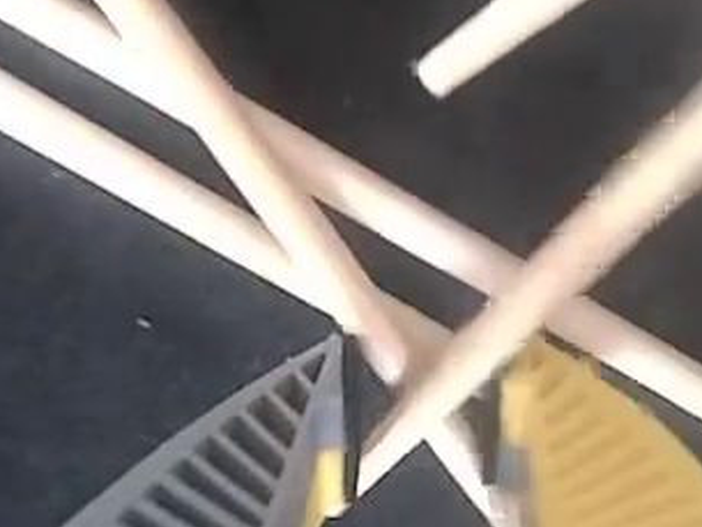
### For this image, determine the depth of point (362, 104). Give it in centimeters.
12.4 cm.

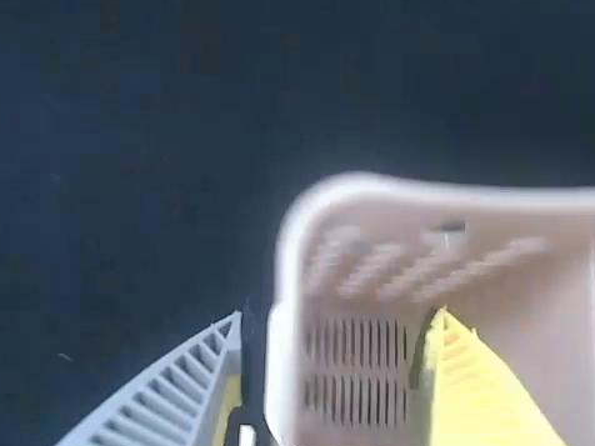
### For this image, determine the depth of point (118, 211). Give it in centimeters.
27.4 cm.

